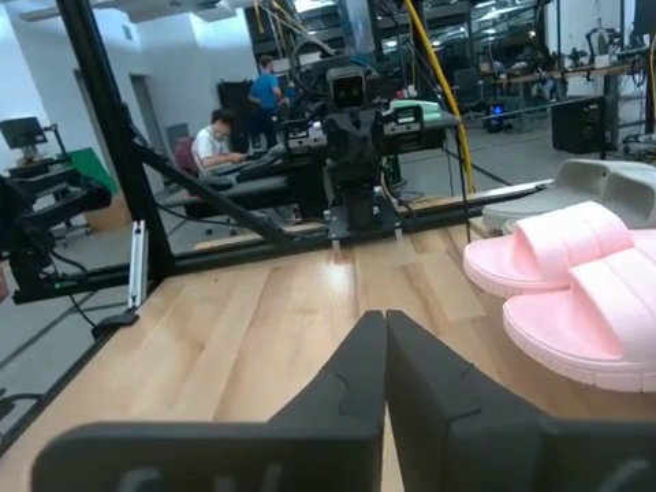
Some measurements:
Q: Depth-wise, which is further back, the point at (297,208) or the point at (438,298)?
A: the point at (297,208)
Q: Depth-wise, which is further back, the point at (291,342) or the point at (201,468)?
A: the point at (291,342)
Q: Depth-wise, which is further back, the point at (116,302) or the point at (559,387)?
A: the point at (116,302)
